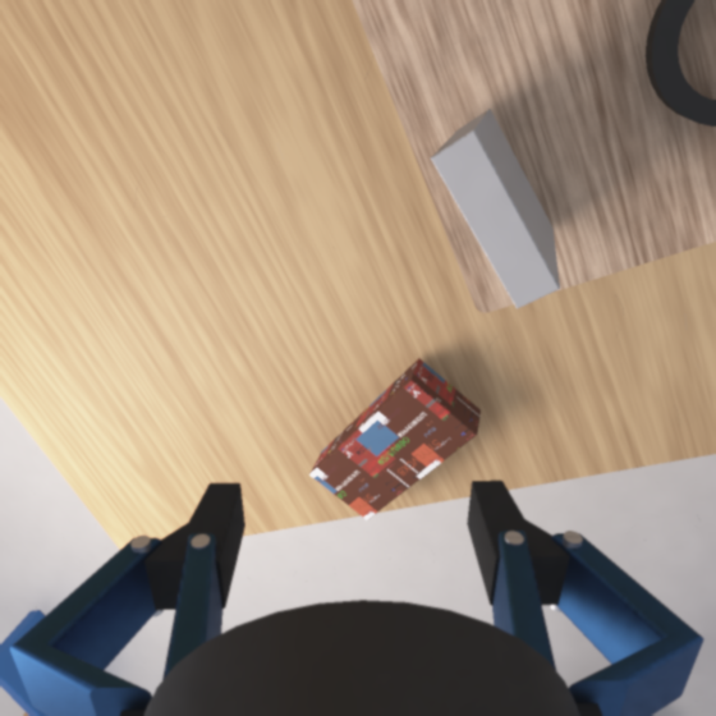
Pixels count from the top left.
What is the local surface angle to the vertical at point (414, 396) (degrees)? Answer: 90 degrees
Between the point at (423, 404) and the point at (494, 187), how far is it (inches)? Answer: 9 inches
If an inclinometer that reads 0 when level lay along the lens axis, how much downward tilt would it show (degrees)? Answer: 58 degrees
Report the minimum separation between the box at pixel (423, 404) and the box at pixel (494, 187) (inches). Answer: 5 inches
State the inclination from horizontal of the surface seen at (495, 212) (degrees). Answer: 0 degrees
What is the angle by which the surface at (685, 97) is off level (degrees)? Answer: 0 degrees
